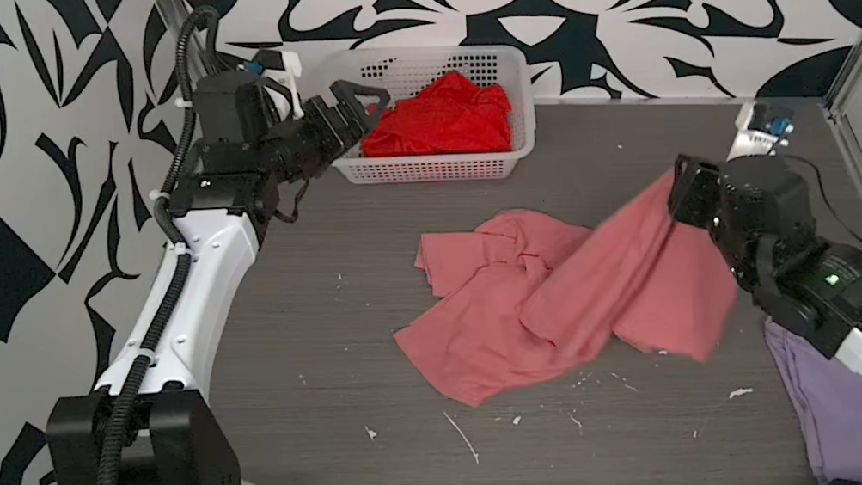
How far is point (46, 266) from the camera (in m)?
0.823
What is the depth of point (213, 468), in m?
0.455
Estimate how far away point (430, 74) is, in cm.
120.9
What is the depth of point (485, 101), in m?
1.169
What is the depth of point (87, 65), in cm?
89.5
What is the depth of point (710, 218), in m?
0.645
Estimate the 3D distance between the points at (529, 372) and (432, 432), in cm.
15.0
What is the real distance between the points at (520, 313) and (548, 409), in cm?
13.6
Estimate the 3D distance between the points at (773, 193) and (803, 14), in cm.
74.8
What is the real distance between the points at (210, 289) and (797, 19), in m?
1.052
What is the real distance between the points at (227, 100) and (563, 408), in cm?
57.8
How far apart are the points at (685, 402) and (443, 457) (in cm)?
32.8
